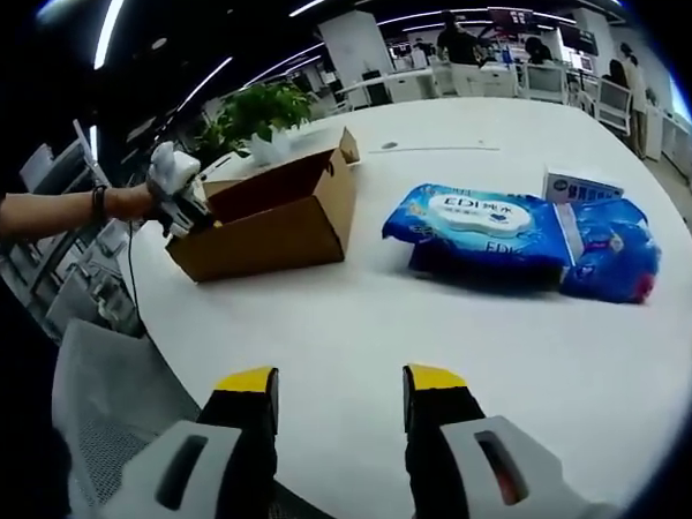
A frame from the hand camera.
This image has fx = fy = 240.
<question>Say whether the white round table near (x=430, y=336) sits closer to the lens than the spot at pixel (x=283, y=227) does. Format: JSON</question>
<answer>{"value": true}</answer>
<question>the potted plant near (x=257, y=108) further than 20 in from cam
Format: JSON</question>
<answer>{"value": true}</answer>
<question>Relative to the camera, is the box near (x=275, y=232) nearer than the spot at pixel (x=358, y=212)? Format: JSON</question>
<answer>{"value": true}</answer>
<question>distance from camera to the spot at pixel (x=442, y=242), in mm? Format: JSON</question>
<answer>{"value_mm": 198}</answer>
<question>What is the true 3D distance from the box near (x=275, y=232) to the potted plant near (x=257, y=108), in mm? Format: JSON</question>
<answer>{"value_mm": 575}</answer>
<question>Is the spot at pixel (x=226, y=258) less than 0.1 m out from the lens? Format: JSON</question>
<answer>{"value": false}</answer>
